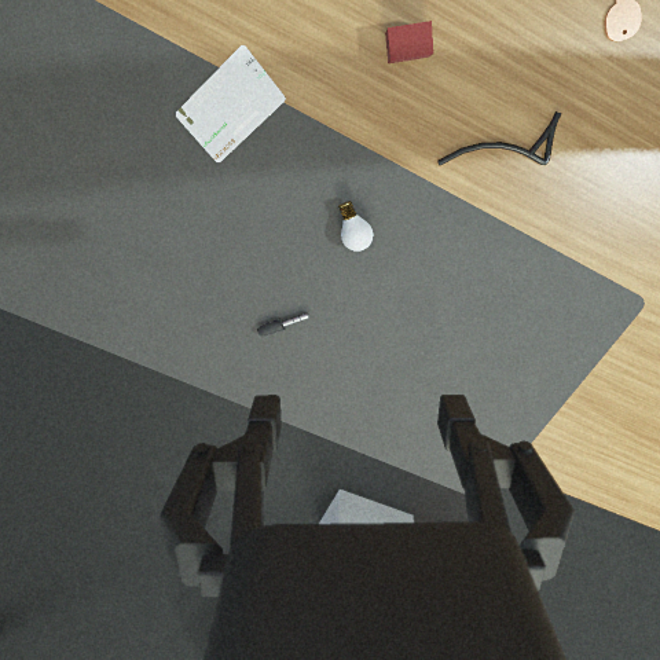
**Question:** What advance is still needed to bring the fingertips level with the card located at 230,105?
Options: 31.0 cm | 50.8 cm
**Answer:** 31.0 cm

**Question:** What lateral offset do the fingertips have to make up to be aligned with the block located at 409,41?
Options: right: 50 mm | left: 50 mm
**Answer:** right: 50 mm

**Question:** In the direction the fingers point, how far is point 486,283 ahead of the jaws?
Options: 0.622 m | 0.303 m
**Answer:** 0.303 m

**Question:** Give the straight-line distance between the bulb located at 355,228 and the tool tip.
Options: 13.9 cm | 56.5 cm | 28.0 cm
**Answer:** 28.0 cm

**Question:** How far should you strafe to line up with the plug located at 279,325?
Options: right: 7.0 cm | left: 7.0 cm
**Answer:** left: 7.0 cm

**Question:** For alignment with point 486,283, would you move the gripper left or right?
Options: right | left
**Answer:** right

